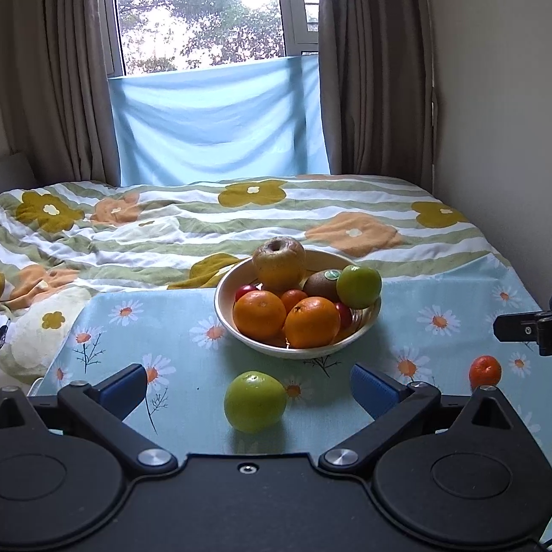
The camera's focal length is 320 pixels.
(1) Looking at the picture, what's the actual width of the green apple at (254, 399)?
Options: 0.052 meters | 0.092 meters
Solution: 0.052 meters
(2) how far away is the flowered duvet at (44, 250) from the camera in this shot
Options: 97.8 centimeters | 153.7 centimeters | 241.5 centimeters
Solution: 97.8 centimeters
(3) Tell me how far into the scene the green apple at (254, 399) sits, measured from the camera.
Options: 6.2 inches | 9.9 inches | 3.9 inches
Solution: 9.9 inches
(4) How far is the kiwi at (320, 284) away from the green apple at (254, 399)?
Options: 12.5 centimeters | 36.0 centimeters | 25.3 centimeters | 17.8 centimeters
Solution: 17.8 centimeters
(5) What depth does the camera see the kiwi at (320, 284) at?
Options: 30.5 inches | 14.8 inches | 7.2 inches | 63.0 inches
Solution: 14.8 inches
